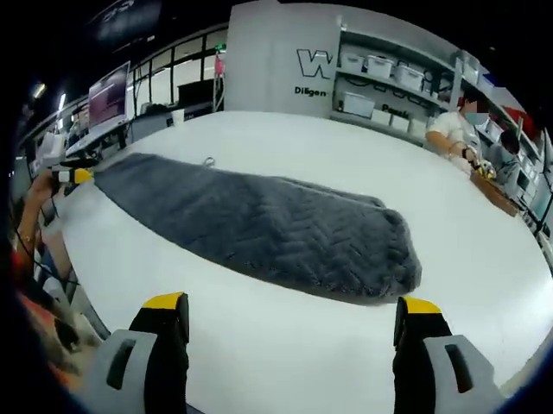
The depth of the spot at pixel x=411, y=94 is 66.9 inches.
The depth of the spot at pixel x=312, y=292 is 6.4 inches.
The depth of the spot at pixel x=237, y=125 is 27.2 inches.
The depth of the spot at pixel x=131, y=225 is 8.1 inches.
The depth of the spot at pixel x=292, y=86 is 87.4 inches.
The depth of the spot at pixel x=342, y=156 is 18.1 inches.
